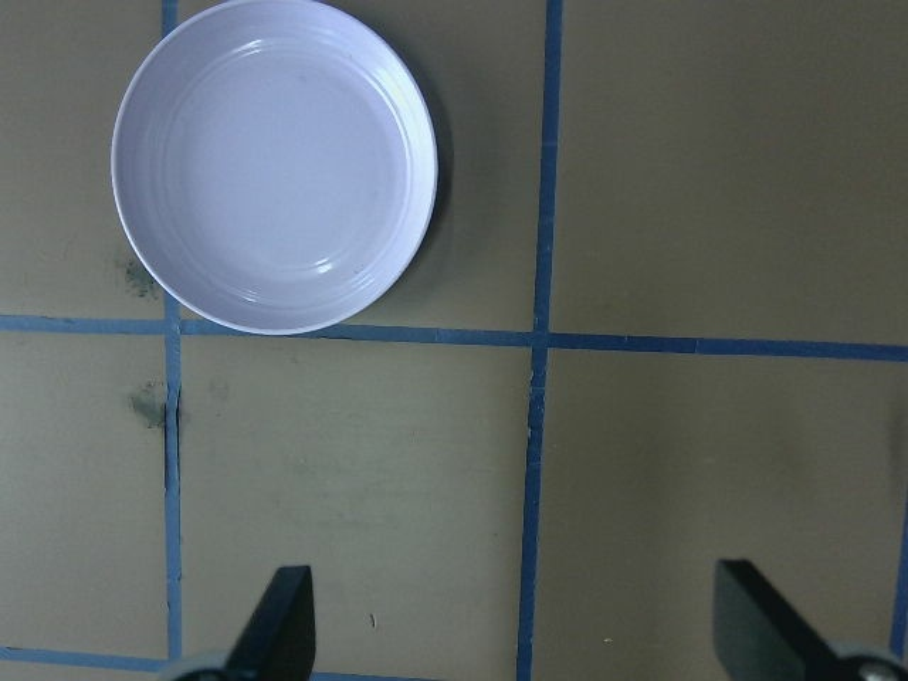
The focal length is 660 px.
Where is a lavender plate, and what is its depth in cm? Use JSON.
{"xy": [277, 162], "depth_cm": 41.4}
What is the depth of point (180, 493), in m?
0.442
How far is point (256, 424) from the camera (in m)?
0.434
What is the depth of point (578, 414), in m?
0.420
